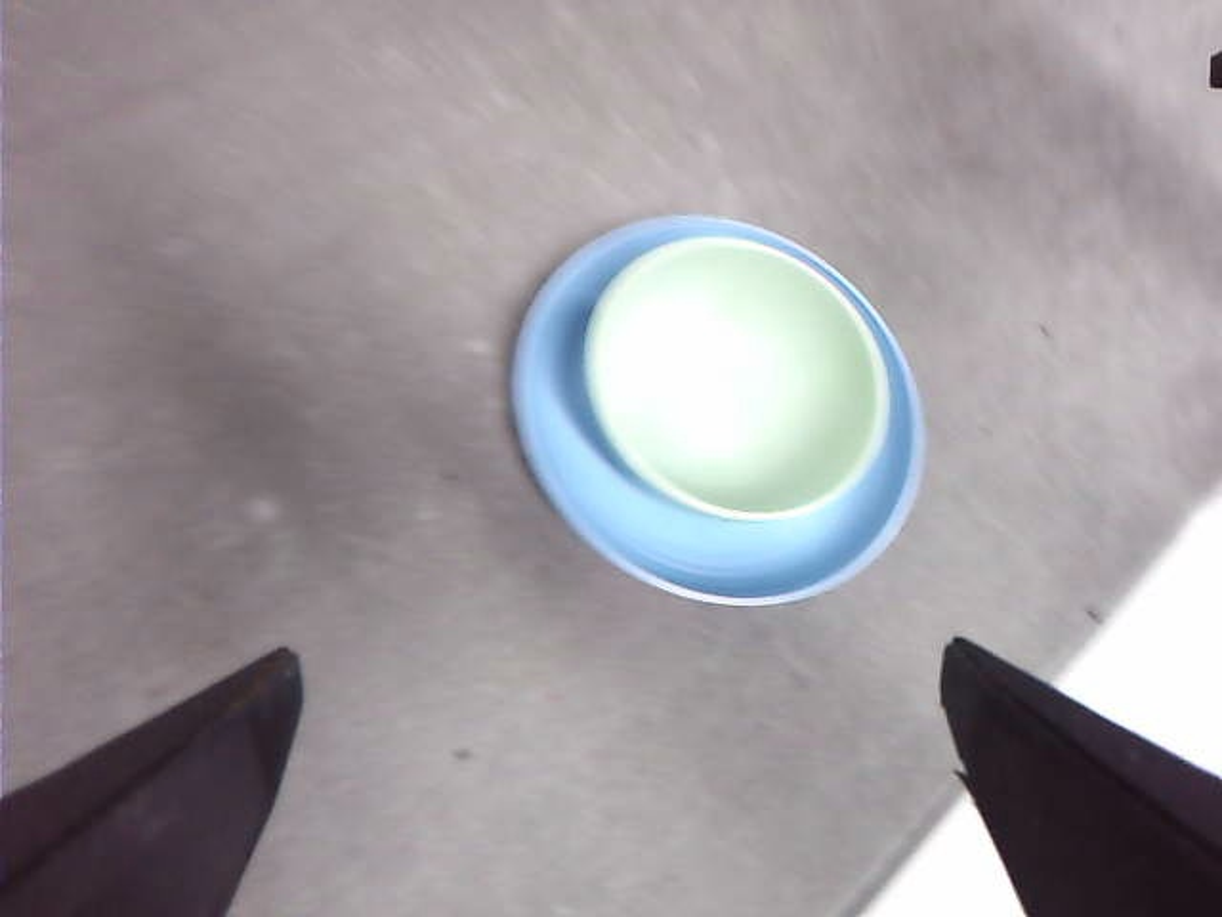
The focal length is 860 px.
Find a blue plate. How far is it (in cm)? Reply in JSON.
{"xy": [697, 554], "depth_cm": 40.8}
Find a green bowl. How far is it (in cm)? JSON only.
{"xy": [736, 373], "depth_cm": 45.3}
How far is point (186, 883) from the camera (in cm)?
9.6
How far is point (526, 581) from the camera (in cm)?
39.4
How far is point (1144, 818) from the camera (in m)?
0.080
